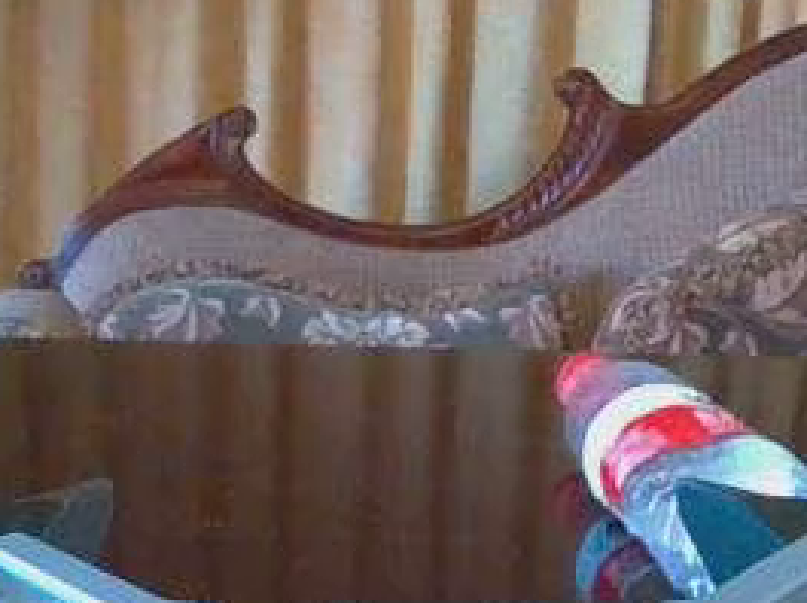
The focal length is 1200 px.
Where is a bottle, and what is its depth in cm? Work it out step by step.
Position in the image: (647, 430)
Opposite edges: (618, 519), (732, 418)
Size in the image = sqrt((732 - 618)^2 + (519 - 418)^2) = 152 px
Real size: about 6.3 cm
Depth = focal length * real size / size in the image = 1200 * 6.3 / 152 = 49.7 cm
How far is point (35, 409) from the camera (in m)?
0.662
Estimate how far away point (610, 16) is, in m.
2.435
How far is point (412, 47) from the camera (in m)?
2.461
